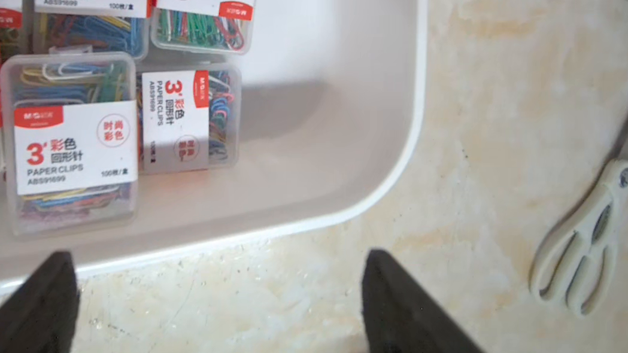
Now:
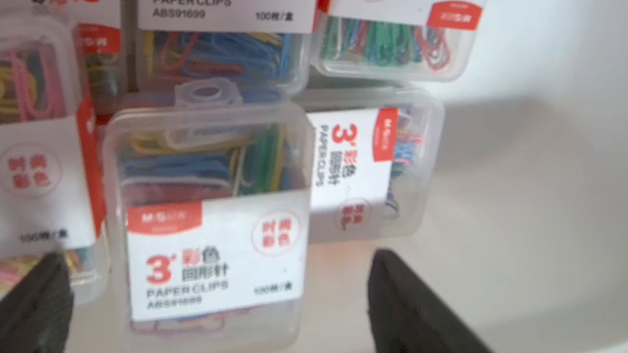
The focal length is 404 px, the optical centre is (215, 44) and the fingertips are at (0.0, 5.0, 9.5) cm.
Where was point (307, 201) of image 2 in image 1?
[135, 112]
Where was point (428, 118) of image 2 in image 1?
[233, 81]
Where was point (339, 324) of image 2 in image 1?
[169, 212]
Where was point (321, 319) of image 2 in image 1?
[157, 211]
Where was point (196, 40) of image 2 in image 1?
[73, 23]
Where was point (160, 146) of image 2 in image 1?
[40, 80]
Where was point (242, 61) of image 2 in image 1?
[104, 37]
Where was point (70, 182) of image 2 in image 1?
out of view
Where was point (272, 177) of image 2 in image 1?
[113, 99]
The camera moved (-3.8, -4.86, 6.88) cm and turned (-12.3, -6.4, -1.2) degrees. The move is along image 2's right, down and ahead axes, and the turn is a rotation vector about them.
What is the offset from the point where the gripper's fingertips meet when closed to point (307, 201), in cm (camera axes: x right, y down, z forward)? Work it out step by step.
In image 1: (135, 112)
Lens distortion: small
With the camera's turn undone = (135, 112) rotated by (12.3, 6.4, 1.2) degrees = (181, 23)
Shift in y = 23 - 201 = -178 px
Pixels from centre = 23 - 44 = -21 px
Depth = (focal length * move down - pixels from centre * move ahead) / shift = (404 * (-4.86) - (-21) * 6.88) / (-178) = (-1963.44 - (-144.48)) / (-178) = -1818.96 / (-178) = 10.2 cm
Right of the camera ~ 2.3 cm
Down from the camera ~ 3.7 cm
Offset = (right, down, depth) - fingertips = (2.3, 3.7, 10.2) - (0.0, 5.0, 9.5) = (2.3, -1.3, 0.7) cm
Would closing now pinch that exact spot? maybe
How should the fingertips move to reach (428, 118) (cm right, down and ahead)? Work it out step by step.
In image 1: (233, 81)
Lens distortion: small
With the camera's turn undone = (233, 81) rotated by (12.3, 6.4, 1.2) degrees = (279, -5)
Shift in x = 279 - 428 = -149 px
Pixels from centre = 279 - 215 = 64 px
Depth = (focal length * move right - pixels from centre * move ahead) / shift = (404 * (-3.8) - 64 * 6.88) / (-149) = (-1535.2 - 440.32) / (-149) = -1975.52 / (-149) = 13.3 cm
Right of the camera = (x - centre x) * depth / focal length = (428 - 215) * 13.3 / 404 = 7.0 cm
Down from the camera = (y - centre y) * depth / focal length = (118 - 44) * 13.3 / 404 = 2.4 cm
Offset = (right, down, depth) - fingertips = (7.0, 2.4, 13.3) - (0.0, 5.0, 9.5) = (7.0, -2.6, 3.8) cm
Would closing now pinch that exact spot? no
